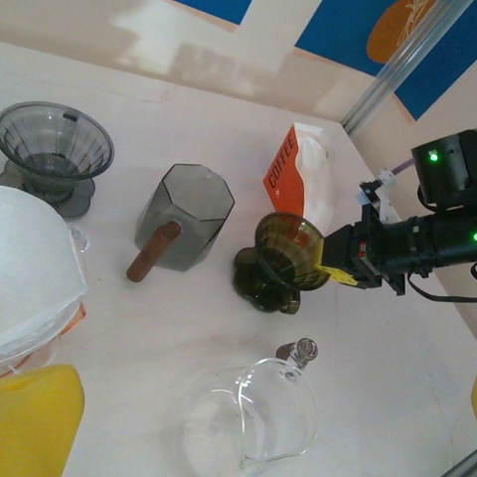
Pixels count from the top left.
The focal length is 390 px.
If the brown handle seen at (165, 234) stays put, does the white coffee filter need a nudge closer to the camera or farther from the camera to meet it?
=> farther
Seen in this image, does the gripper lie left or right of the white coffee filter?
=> right
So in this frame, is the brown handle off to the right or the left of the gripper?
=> left
